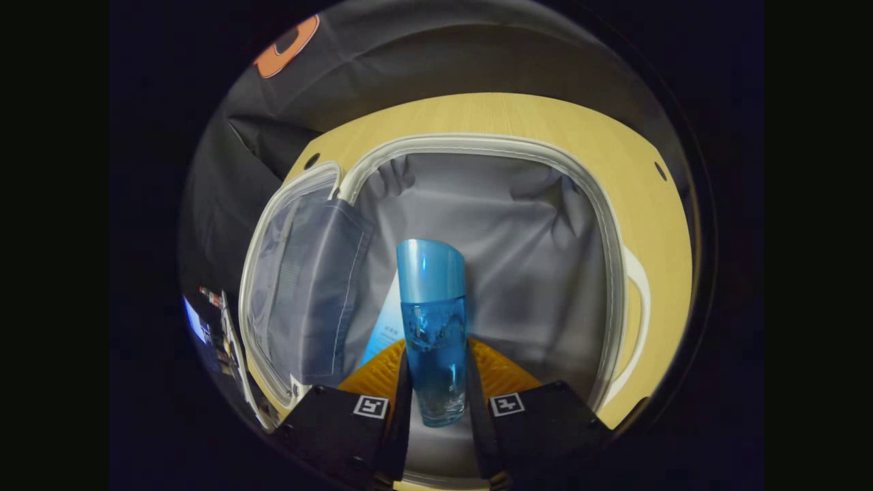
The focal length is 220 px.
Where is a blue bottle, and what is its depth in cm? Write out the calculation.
Position in the image: (433, 320)
Edges: (404, 334), (468, 331)
Apparent size = √((468 - 404)² + (334 - 331)²) = 64 px
True size ≈ 3.6 cm
Distance from the camera = focal length × true size / apparent size = 220 × 3.6 / 64 = 12.4 cm
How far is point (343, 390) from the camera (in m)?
0.08
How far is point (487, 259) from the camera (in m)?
0.19
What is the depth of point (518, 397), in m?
0.07
